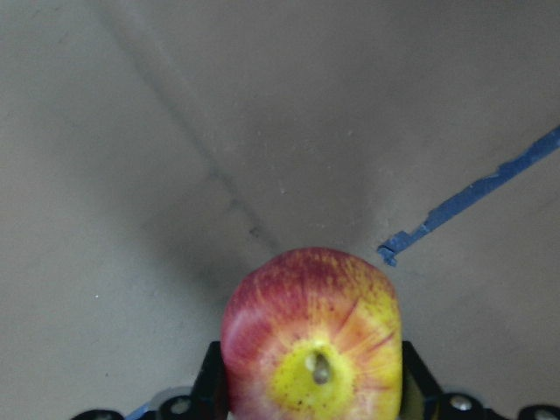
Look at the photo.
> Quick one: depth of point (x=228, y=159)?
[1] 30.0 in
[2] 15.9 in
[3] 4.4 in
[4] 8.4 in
[4] 8.4 in
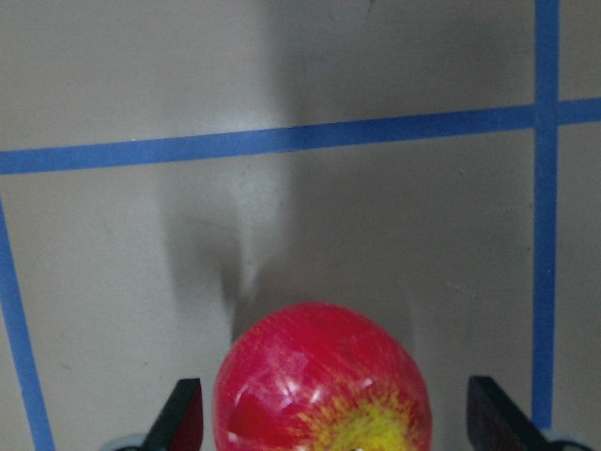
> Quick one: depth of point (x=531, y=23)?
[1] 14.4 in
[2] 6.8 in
[2] 6.8 in
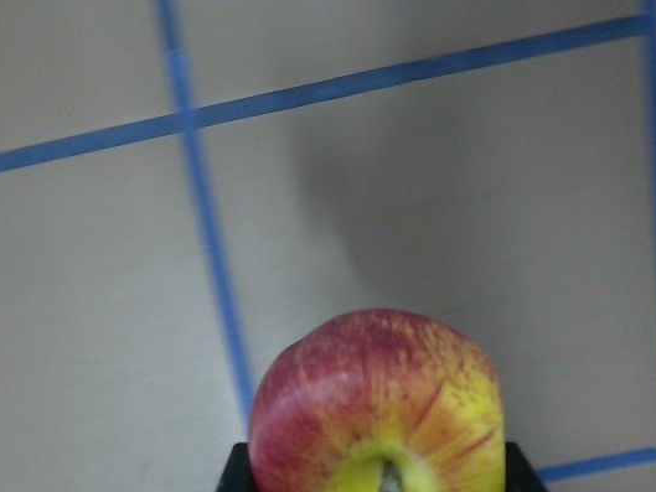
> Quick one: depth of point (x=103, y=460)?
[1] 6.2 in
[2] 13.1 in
[2] 13.1 in
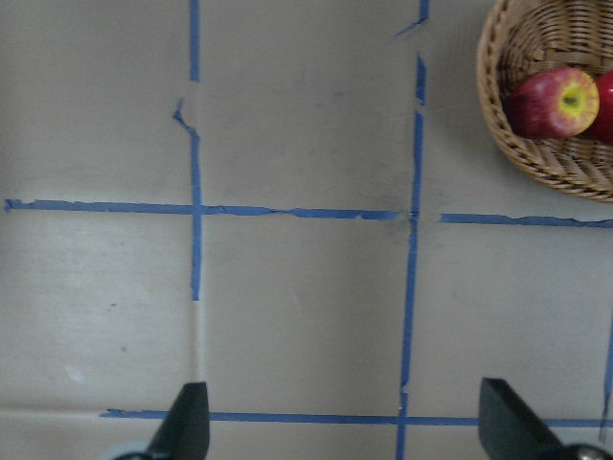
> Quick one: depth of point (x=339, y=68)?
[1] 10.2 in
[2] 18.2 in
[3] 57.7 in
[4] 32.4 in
[2] 18.2 in
